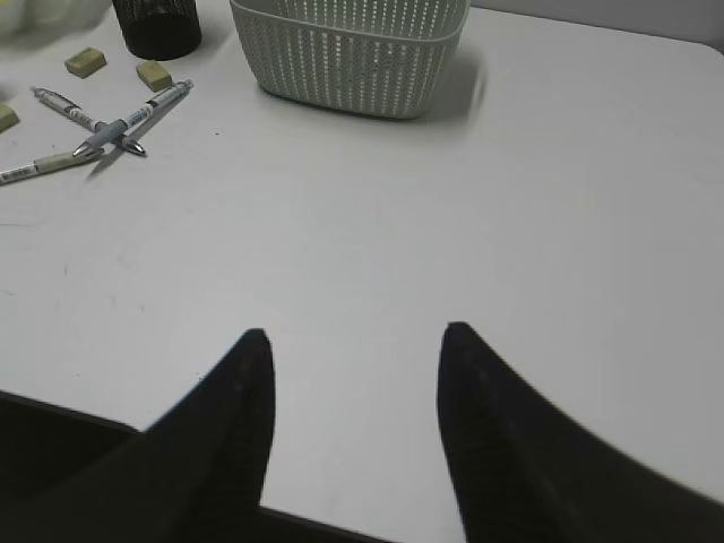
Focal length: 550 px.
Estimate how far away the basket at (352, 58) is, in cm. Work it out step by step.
Physical size ≈ 18.7 cm
Opposite edges: (247, 59), (450, 59)
Apparent size = 450 - 247 = 203 px
Depth = focal length · physical size / apparent size = 550 · 18.7 / 203 = 50.7 cm
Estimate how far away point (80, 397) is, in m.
0.35
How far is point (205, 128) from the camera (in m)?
0.51
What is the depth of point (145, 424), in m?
0.34
